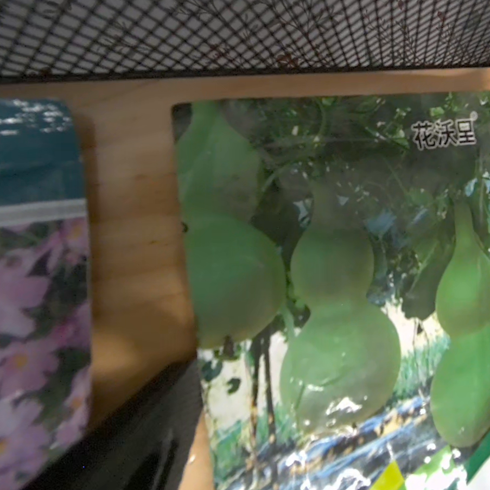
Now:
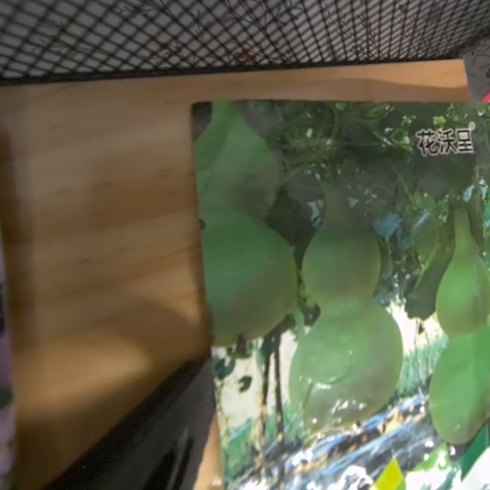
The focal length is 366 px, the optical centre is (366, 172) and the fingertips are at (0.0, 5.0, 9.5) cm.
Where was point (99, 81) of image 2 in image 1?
[154, 79]
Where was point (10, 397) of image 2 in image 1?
[89, 358]
